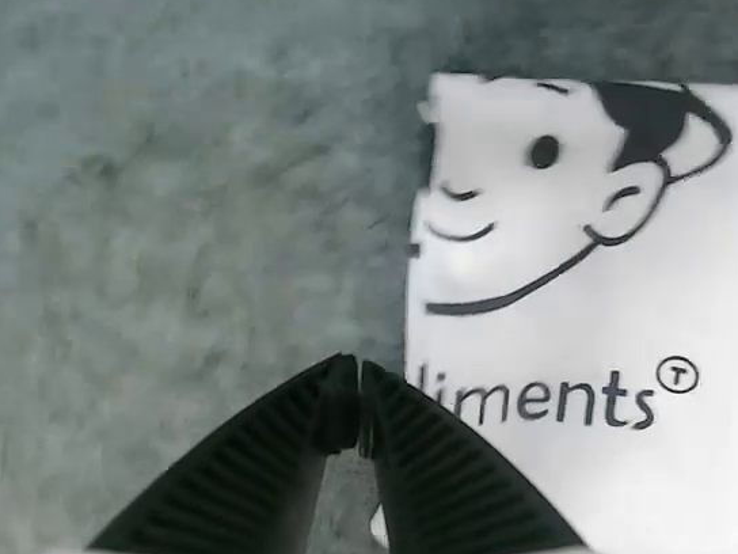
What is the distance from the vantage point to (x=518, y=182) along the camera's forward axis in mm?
173

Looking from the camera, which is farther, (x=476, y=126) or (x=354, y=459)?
(x=354, y=459)

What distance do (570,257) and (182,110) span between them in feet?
0.393

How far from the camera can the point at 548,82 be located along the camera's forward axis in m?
0.164

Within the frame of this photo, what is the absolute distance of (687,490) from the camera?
7.67 inches

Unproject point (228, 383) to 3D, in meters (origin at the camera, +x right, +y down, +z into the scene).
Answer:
(-0.047, 0.036, 0.208)

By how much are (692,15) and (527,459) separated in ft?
0.453

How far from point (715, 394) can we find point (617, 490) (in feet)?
0.143

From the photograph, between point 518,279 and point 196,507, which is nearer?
point 196,507

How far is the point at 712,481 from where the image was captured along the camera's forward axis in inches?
7.62

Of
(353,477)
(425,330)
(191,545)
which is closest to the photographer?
(191,545)

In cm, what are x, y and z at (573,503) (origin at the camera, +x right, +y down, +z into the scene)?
(6.7, 7.4, 19.8)

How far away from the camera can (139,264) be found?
0.195m

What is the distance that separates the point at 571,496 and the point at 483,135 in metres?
0.119

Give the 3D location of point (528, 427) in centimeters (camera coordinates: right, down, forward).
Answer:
(5.1, 4.8, 19.3)

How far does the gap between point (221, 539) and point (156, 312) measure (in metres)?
0.128

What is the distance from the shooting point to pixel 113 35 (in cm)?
17.1

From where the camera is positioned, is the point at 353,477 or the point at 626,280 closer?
the point at 626,280

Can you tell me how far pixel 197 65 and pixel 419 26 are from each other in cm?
6.2

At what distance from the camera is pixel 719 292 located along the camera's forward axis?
17.7 centimetres

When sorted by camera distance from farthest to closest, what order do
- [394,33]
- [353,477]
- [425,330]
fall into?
[353,477] > [425,330] > [394,33]

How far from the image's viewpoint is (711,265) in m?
0.174

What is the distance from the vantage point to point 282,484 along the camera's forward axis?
0.317 feet
